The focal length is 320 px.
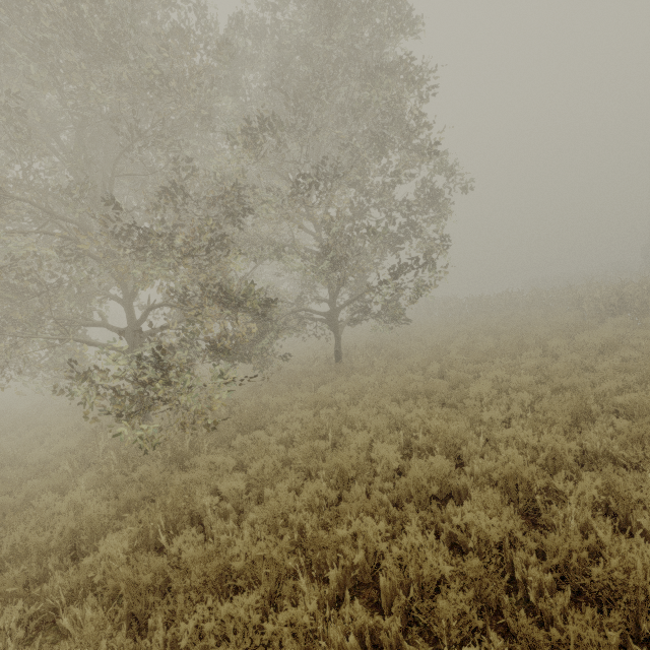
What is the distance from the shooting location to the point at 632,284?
16.9 m

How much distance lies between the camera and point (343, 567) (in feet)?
12.4

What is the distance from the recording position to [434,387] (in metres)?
8.90

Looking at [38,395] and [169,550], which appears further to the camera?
[38,395]

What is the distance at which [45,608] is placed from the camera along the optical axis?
3.94m

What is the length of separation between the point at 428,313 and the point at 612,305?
15576 millimetres

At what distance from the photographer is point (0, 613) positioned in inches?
141

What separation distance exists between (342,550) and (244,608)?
124 cm

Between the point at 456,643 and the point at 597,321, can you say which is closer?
the point at 456,643

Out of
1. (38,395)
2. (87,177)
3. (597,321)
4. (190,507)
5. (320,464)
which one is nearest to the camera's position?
(190,507)

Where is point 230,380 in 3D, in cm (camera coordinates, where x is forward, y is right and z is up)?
(720, -210, -123)

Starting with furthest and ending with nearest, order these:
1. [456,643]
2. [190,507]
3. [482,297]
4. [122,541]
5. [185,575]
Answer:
[482,297], [190,507], [122,541], [185,575], [456,643]

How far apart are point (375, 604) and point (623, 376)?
7852mm

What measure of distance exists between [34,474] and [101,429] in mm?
2106

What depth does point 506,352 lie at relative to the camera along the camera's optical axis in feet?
39.3

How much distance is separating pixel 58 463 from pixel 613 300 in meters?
23.0

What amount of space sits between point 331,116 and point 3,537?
12.9 meters

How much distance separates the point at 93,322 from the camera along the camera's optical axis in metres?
9.42

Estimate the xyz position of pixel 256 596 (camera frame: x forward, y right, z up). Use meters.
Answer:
(3.50, -0.74, -2.93)

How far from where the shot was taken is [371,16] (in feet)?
31.0

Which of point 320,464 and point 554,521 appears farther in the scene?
point 320,464

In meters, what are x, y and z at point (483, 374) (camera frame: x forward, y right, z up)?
(9.90, 4.84, -1.50)

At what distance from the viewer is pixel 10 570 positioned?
14.0 ft
